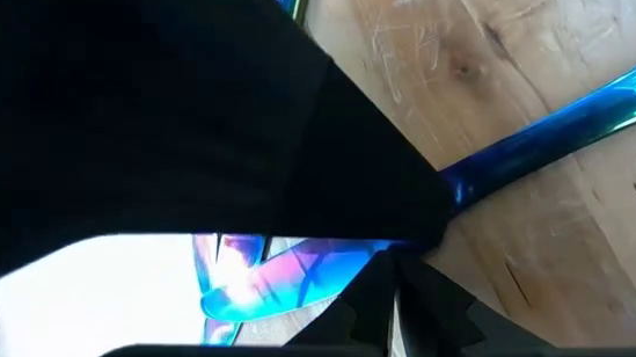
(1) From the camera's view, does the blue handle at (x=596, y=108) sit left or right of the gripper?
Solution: right
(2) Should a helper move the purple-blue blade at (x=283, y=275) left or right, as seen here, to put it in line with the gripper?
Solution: right
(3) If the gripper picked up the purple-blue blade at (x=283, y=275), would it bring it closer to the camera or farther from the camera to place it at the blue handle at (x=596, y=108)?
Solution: closer
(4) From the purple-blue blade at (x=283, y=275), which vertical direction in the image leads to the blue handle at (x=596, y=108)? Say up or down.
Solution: up
